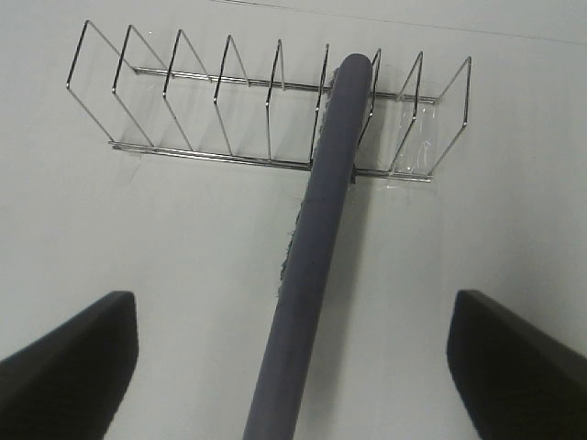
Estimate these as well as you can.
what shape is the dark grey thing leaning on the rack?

it's a long, straight tube shape with a rounded end.

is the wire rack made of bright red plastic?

no, it's shiny silver metal

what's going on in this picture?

a long dark grey tube rests across a silver wire rack on a pale surface, with two dark blurry gripper fingers at the sides.

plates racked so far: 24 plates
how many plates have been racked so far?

24 plates

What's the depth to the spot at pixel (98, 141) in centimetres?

43.4 centimeters.

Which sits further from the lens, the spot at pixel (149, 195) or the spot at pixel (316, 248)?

The spot at pixel (149, 195).

